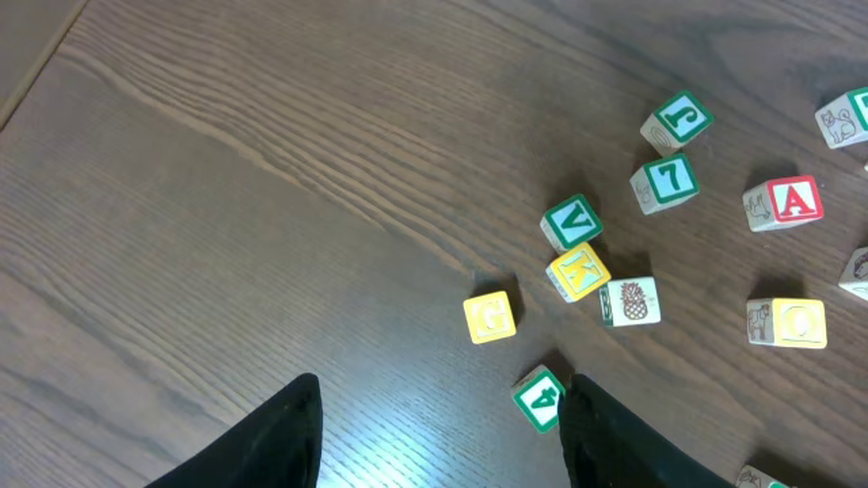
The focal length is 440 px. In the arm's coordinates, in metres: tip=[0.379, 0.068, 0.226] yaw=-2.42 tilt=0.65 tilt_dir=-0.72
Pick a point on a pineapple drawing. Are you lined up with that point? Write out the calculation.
Pineapple drawing: pixel (629, 301)
Where the gripper would land if it went straight down: (467, 351)
Offset right in the picture ≈ 0.108 m
Offset up in the picture ≈ 0.035 m
Picture right, in the arm's axes = (cos(yaw), sin(yaw)) = (cos(-2.42), sin(-2.42)) = (-0.751, -0.661)
Picture up, in the arm's axes = (-sin(yaw), cos(yaw)) = (0.661, -0.751)
Move = offset right × picture right + offset up × picture up = 0.108 × (-0.751, -0.661) + 0.035 × (0.661, -0.751) = (-0.058, -0.098) m
New position = tip + move = (0.379, 0.068) + (-0.058, -0.098) = (0.321, -0.030) m
Distance to move = √((-0.058)² + (-0.098)²) = 0.114 m
Lined up (within 0.02 m)? 0.114 ≥ 0.02, so no
